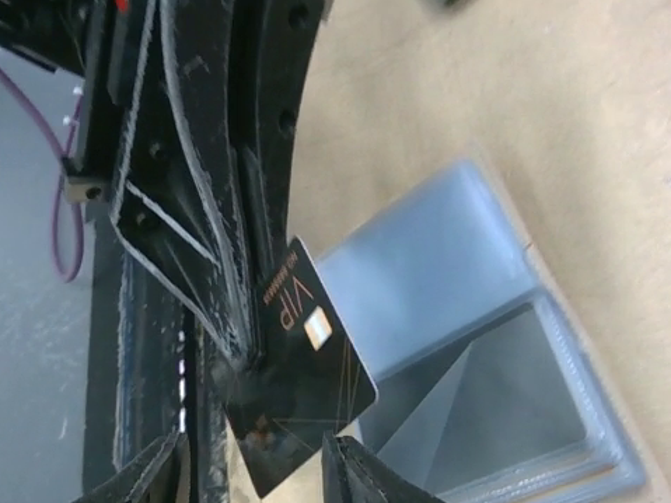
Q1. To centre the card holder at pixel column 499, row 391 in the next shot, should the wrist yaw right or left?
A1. right

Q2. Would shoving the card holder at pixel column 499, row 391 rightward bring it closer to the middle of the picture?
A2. no

